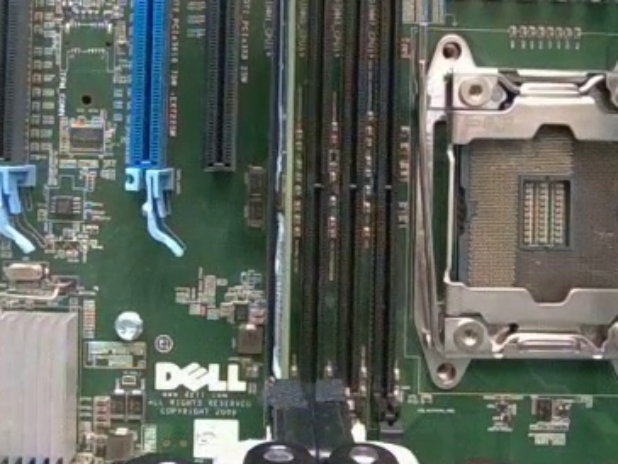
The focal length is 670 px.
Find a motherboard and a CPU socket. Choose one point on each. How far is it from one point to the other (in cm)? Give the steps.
Motherboard: pixel (201, 75), depth ~ 19.8 cm
CPU socket: pixel (549, 230), depth ~ 19.6 cm
Offset in the image plane ~ 11.2 cm
Depth offset = 19.8 - 19.6 = 0.2 cm
Straight-line distance = sqrt(offset in the image plane**2 + depth offset**2) = sqrt(11.2**2 + 0.2**2) = 11.2 cm
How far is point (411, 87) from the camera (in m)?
0.197
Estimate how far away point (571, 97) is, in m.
0.193
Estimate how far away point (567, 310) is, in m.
0.193
